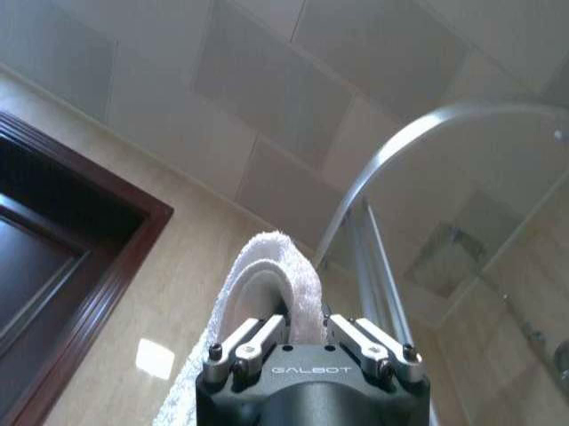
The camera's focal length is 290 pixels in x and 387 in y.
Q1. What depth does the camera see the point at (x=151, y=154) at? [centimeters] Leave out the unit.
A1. 123.2

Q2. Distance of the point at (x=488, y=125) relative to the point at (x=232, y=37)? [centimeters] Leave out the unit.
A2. 96.3

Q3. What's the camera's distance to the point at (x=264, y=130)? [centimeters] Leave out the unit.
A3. 116.0

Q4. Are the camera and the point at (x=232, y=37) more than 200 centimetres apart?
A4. No

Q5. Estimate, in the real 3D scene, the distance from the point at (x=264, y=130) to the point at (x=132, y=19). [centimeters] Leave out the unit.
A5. 56.4

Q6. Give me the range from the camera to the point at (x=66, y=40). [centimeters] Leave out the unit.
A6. 108.9

